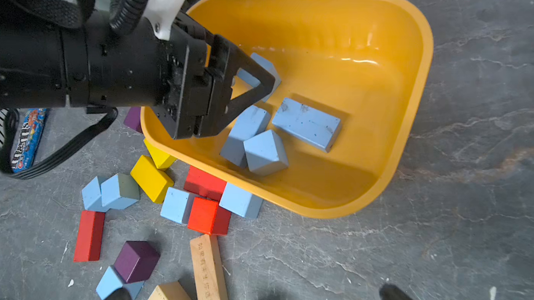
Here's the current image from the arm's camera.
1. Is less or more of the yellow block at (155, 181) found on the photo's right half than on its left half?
less
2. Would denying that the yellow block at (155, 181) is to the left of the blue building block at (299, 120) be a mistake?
yes
